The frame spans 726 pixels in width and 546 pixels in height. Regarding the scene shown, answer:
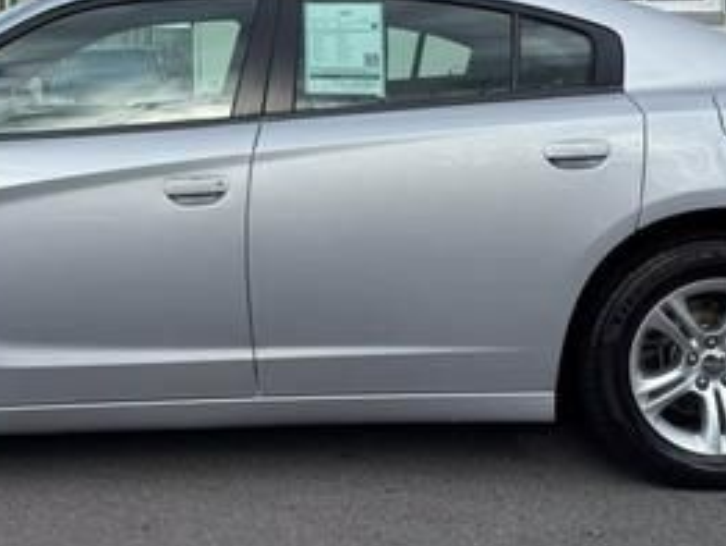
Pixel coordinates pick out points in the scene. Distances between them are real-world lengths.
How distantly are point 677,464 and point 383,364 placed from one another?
94 centimetres

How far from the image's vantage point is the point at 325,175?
340 cm

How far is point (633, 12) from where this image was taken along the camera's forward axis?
3.81 m

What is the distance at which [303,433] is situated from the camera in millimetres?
4143

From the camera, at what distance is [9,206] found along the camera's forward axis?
3.27 meters

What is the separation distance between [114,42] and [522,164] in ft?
4.23

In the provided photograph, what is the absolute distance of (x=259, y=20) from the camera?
3.54 m

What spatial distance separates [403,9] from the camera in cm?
365

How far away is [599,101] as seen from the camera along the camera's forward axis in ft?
11.9

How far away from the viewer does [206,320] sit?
11.2 feet

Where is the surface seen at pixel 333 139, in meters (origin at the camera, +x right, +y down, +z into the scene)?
(-0.09, -0.39, 3.42)

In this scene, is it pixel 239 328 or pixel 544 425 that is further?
pixel 544 425

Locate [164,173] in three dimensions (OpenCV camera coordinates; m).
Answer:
(-0.58, -0.29, 3.32)

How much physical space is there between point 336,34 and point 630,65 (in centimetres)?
91

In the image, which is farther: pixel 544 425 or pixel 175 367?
pixel 544 425

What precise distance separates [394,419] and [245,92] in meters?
1.10

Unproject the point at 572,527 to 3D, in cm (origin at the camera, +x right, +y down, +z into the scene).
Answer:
(58, 71, 352)

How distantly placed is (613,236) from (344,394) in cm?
92

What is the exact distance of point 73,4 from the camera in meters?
3.51

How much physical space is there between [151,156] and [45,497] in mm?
1104
